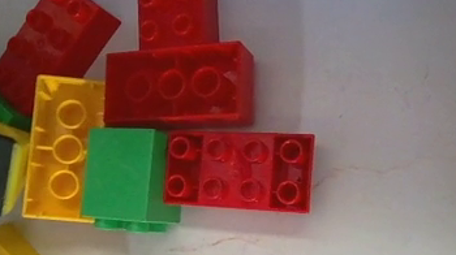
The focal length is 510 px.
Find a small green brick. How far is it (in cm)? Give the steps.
Pixel: (127, 158)
Opposite edges: (130, 230), (135, 129)
Span in pixels = sqrt((135 - 130)^2 + (230 - 129)^2) = 101 px
Actual span ≈ 4.2 cm
Distance = focal length * actual span / span in pixels = 510 * 4.2 / 101 = 21.2 cm
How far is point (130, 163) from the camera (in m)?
0.210
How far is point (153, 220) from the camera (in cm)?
21.1
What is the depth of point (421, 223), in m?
0.205
